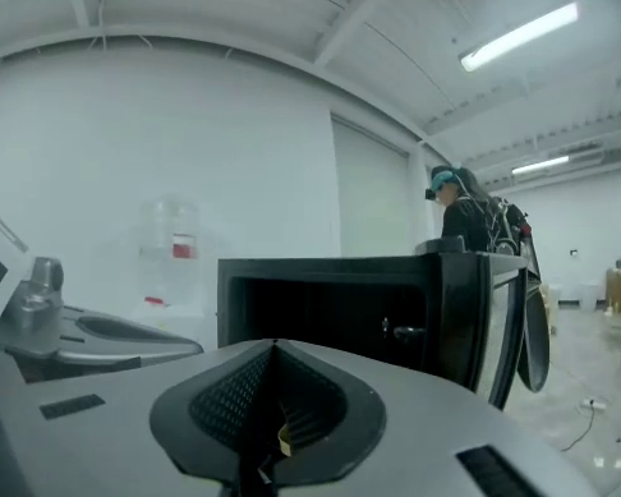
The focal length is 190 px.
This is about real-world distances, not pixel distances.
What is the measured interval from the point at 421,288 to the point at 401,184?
2.48 meters

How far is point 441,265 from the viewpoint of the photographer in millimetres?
185

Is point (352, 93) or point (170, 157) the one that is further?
point (352, 93)

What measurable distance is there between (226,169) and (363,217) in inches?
50.11

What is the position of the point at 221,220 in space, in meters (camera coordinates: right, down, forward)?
(-0.473, -0.152, 0.960)

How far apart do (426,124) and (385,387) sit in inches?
123.35

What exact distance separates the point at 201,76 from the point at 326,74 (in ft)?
3.43

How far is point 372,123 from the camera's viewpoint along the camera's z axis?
6.141 feet

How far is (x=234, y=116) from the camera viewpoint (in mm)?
1022

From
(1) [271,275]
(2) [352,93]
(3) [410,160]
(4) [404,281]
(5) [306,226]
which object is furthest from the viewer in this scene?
(3) [410,160]

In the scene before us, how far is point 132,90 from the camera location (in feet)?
2.10

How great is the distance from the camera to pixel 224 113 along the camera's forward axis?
982mm

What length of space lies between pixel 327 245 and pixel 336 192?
425mm

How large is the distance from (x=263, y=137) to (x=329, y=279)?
1214mm

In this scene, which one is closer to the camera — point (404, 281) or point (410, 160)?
point (404, 281)

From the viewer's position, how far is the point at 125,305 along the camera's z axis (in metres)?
0.63

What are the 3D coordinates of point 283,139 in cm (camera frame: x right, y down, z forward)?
(-17.2, -74.8, 121.7)

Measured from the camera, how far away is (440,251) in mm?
177

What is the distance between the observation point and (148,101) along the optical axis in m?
0.71

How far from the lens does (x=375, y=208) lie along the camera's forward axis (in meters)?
1.91

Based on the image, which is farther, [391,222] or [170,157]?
[391,222]

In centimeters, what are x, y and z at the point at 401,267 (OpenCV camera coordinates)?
(10.2, 2.1, 21.2)

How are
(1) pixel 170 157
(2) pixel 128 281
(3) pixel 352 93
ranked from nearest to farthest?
(2) pixel 128 281
(1) pixel 170 157
(3) pixel 352 93
